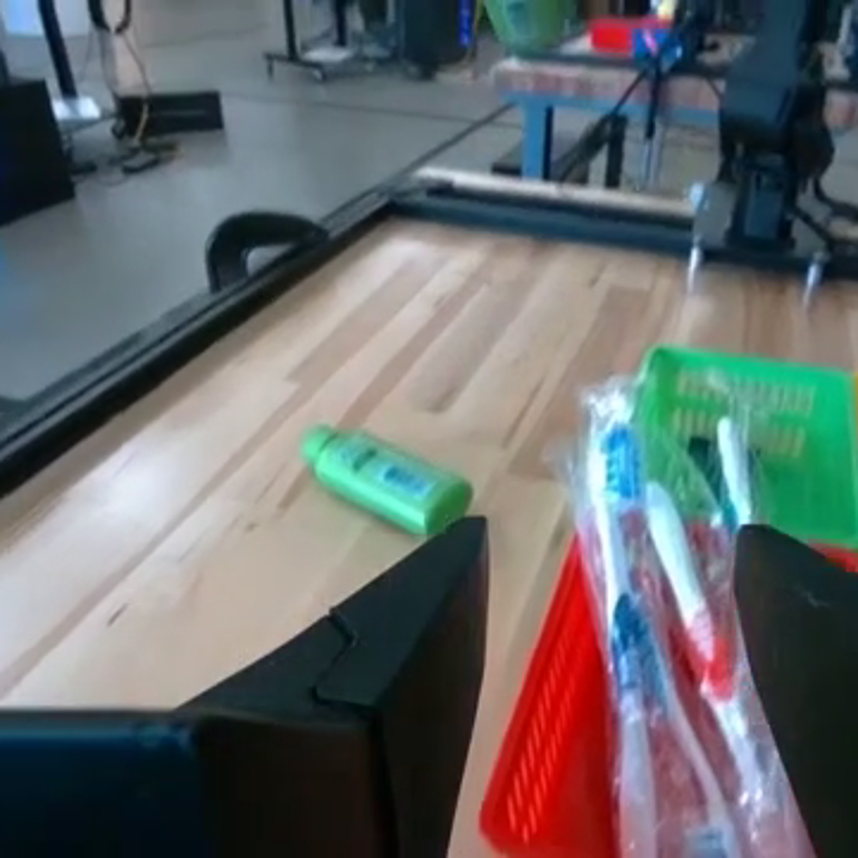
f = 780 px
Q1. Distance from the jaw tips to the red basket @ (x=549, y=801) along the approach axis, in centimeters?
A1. Roughly 10.7 cm.

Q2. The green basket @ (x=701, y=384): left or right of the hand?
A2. Hmm, right.

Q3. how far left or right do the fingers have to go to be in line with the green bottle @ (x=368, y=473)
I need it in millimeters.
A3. Roughly 101 mm to the left for the green bottle @ (x=368, y=473).

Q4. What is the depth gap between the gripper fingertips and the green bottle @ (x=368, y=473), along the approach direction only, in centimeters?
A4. Looks like 26.5 cm.

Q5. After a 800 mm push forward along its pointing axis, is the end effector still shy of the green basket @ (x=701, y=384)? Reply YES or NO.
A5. NO.

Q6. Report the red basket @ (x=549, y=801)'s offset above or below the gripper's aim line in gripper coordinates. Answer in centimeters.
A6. The up/down move of the end effector in its own frame that lines it up with the red basket @ (x=549, y=801) is 15.1 cm down.

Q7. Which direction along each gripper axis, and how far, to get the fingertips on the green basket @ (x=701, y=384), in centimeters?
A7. The hand-frame displacement from the fingertips to the green basket @ (x=701, y=384) is 8.0 cm to the right, 7.2 cm down and 34.2 cm forward.

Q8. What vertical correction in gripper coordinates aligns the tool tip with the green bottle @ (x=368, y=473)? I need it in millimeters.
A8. The up/down move of the end effector in its own frame that lines it up with the green bottle @ (x=368, y=473) is 96 mm down.

